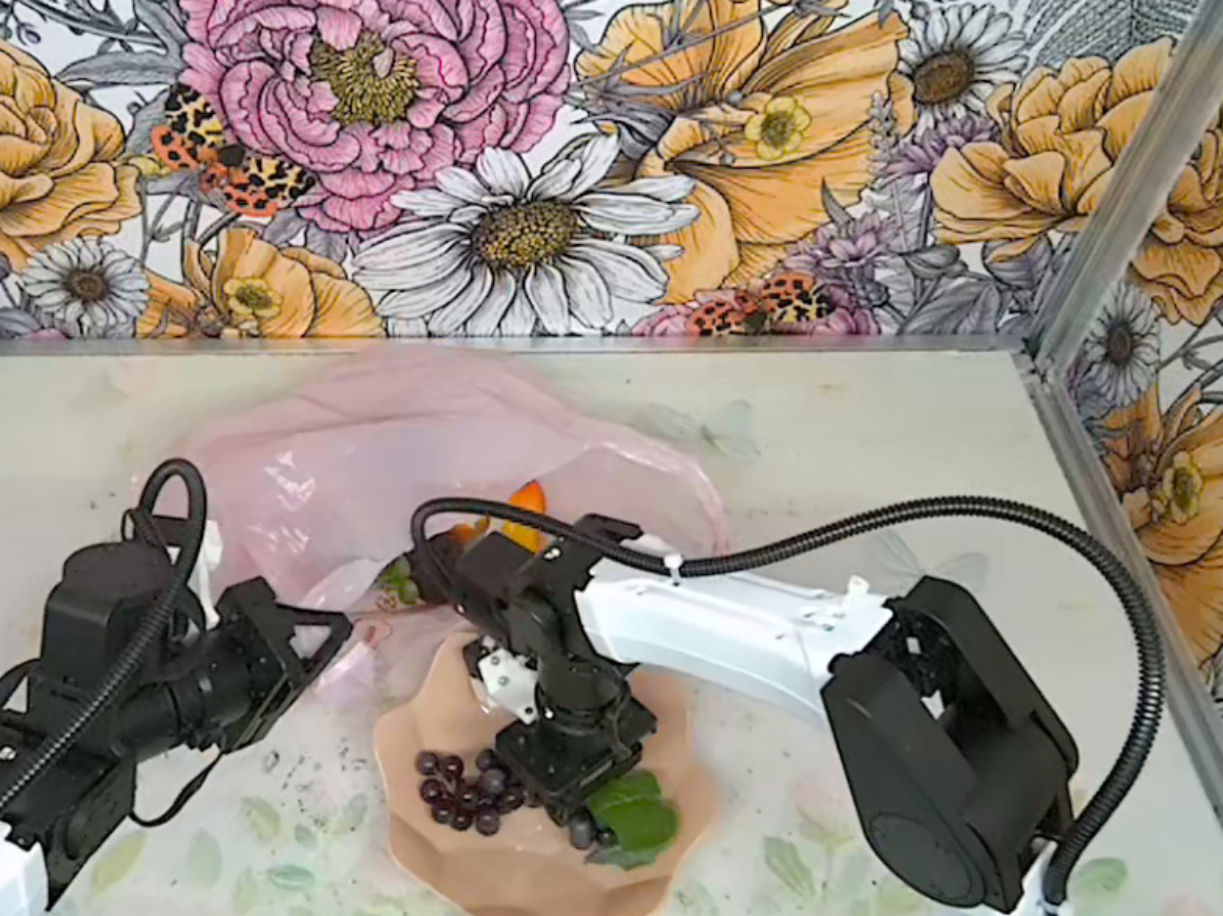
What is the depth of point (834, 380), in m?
1.224
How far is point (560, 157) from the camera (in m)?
1.118
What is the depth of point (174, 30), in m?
1.016
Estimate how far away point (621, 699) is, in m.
0.798
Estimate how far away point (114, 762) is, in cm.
61.7
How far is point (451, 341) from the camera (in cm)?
129.4
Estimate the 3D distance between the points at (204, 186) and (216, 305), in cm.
15.1
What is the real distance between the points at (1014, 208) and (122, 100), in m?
0.857
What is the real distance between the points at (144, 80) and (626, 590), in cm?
67.2
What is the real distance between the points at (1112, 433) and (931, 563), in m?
0.287
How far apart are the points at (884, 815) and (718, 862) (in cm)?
36.5
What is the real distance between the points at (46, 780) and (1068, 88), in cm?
102.8
